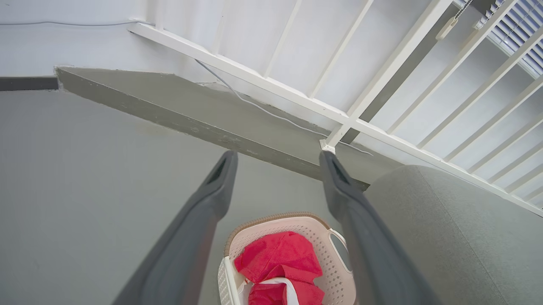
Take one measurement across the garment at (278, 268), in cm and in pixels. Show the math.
Physical span ≈ 20.4 cm
Edge pixels: (236, 268), (320, 268)
Span in the image = 320 - 236 = 84 px
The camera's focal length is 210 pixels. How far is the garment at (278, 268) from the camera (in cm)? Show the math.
Distance = focal length × physical span / span in the image = 210 × 20.4 / 84 = 51.0 cm
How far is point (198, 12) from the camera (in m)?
0.755
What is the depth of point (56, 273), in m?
0.354
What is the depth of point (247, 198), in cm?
66.1
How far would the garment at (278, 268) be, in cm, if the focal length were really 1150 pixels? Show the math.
Distance = focal length × physical span / span in the image = 1150 × 20.4 / 84 = 279.3 cm
